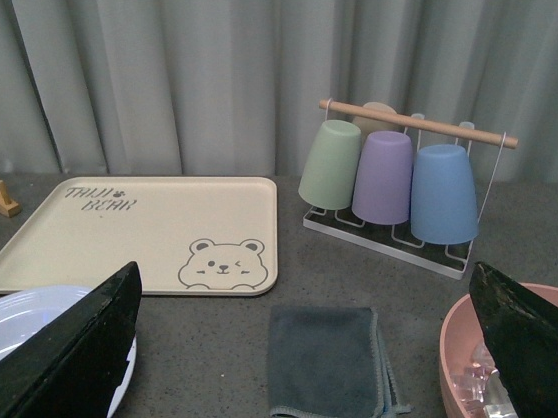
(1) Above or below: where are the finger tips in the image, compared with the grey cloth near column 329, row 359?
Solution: The finger tips appear above the grey cloth near column 329, row 359 in the image.
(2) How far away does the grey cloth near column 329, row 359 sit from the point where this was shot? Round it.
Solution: It's roughly 40 cm from the lens.
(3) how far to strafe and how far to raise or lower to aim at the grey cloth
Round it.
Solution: Move 6 cm right and 29 cm down to align with the grey cloth.
